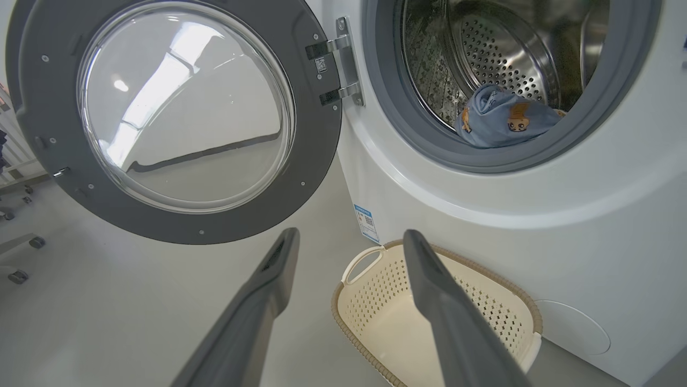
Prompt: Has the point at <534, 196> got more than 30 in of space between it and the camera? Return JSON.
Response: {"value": false}

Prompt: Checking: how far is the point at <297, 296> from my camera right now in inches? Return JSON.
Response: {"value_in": 24.1}

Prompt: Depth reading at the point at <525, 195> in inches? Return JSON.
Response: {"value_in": 12.8}

